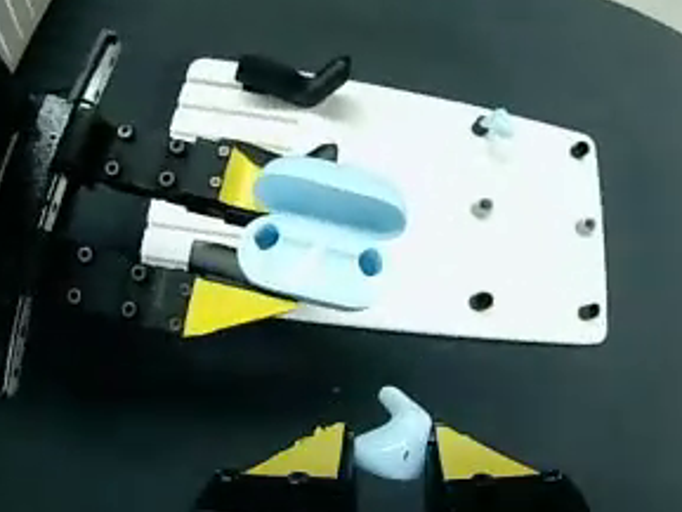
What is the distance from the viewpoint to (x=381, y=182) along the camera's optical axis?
14.9 centimetres

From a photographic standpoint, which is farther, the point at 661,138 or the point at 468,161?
the point at 661,138

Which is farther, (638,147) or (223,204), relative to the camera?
(638,147)

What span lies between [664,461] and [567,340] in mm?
136

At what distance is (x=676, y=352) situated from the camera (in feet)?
1.029

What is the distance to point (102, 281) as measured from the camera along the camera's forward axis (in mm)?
149

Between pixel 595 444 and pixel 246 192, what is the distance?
280 millimetres

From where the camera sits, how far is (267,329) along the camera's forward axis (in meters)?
0.278

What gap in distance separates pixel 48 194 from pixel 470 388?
24.6cm

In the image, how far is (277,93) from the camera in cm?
29.1

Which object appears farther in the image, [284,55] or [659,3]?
[659,3]

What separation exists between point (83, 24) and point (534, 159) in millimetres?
349

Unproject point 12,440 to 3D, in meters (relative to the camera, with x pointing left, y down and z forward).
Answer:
(0.200, 0.111, 0.238)

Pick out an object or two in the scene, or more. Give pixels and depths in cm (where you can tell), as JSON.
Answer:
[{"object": "light-blue earbud", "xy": [395, 435]}, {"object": "case", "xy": [315, 230], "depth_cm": 15.6}, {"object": "black stand", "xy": [296, 76], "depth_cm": 28.9}, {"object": "small earbud", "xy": [496, 126], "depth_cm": 29.5}, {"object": "white board", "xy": [513, 267], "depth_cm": 30.2}]

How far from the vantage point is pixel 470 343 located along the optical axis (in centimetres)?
29.3

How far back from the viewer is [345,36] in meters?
0.338

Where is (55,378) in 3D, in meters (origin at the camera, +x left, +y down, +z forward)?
(0.169, 0.072, 0.252)

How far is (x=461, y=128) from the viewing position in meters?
0.322
